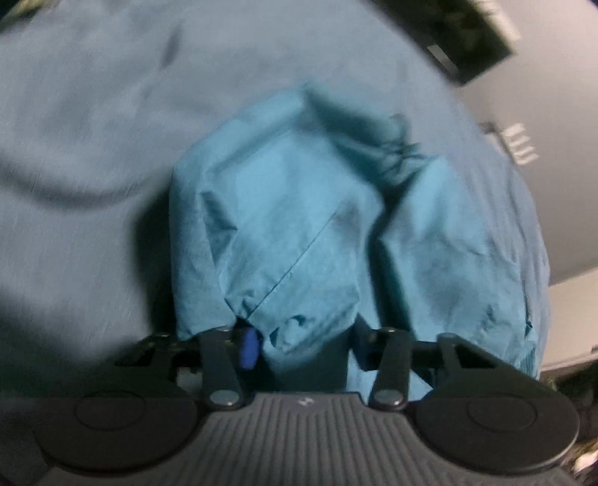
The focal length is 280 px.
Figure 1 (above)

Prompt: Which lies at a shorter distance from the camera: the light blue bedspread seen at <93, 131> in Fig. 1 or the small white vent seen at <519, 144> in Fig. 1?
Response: The light blue bedspread

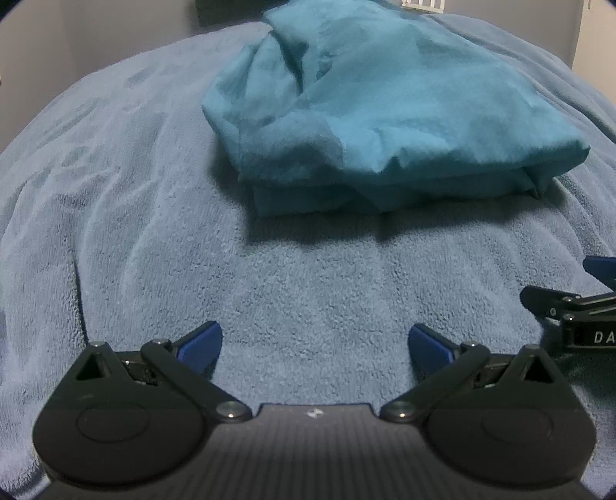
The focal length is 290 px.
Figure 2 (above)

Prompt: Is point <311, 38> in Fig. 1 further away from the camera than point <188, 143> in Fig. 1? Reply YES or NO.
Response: YES

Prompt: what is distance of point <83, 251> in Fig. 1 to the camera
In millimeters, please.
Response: 106mm

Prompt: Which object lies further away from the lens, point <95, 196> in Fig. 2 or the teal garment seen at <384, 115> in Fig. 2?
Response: Point <95, 196> in Fig. 2

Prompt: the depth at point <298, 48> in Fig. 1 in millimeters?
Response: 267mm

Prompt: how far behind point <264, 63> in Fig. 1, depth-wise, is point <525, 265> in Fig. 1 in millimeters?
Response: 394mm

